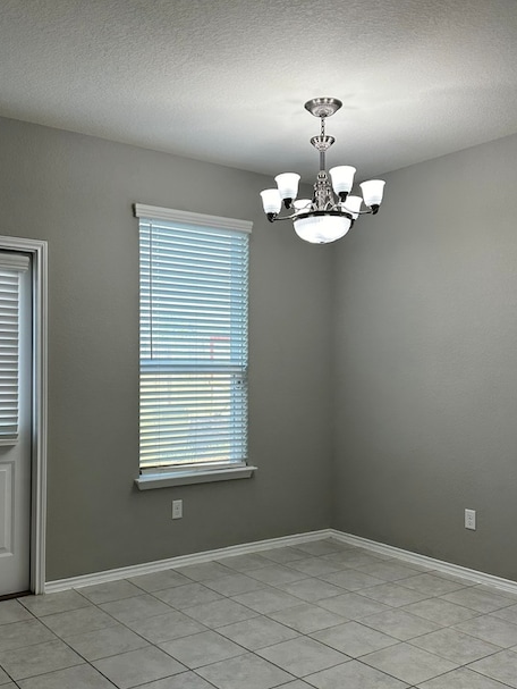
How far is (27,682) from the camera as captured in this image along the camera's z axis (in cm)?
281

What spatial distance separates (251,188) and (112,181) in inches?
42.8

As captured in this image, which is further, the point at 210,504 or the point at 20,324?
the point at 210,504

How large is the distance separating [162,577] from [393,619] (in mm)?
1468

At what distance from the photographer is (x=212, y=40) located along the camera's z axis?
302 centimetres

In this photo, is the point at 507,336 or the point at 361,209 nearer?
the point at 507,336

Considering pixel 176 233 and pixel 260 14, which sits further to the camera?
pixel 176 233

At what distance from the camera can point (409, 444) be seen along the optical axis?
483 cm

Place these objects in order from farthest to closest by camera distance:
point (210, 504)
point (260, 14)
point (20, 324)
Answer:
point (210, 504) → point (20, 324) → point (260, 14)

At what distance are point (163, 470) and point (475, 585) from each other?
2.06 meters

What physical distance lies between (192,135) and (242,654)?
2.90 m

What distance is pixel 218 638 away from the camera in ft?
10.9

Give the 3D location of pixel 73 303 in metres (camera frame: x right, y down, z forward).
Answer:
(-1.11, -0.24, 4.14)

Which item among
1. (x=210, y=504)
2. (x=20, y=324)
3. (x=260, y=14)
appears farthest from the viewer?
(x=210, y=504)

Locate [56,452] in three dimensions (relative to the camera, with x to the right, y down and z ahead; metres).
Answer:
(-1.19, 0.63, 4.03)

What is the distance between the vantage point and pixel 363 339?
519 cm

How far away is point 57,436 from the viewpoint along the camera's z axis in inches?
159

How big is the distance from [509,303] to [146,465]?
2440 millimetres

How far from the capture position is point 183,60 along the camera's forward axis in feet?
10.5

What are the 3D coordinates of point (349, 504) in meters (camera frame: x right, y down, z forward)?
(0.69, 1.21, 5.28)

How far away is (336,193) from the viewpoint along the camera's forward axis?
11.6 feet

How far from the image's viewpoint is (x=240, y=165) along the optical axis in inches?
191

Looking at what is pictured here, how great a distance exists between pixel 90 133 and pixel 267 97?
1182 mm
